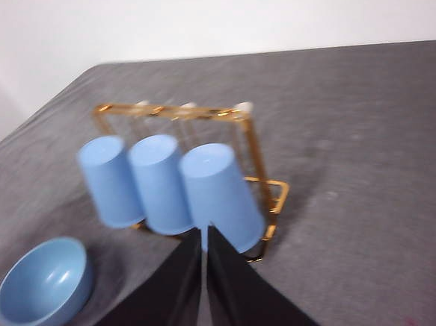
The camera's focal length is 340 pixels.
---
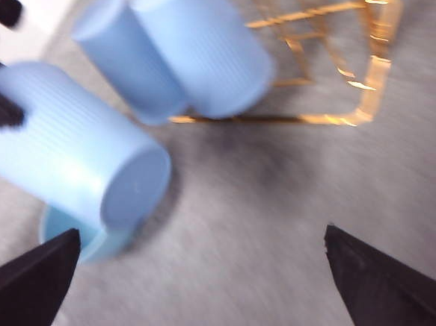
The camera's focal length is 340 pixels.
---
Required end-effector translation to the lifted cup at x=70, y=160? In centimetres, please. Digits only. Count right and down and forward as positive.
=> -7.5, -0.2, +7.3
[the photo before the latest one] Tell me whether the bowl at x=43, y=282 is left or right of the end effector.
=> left
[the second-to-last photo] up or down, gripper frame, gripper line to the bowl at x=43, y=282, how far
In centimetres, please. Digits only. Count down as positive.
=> +25.4
